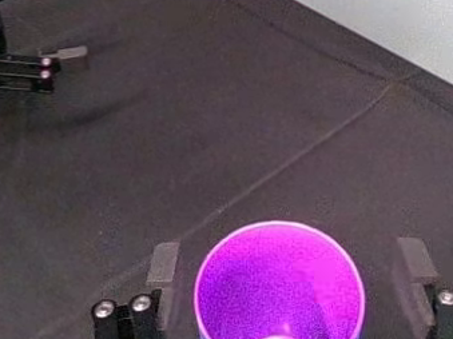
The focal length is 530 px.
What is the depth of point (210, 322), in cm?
21.6
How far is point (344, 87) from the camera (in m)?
0.459
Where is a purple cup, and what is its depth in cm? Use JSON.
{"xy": [278, 292], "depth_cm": 23.8}
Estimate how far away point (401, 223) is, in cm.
34.8
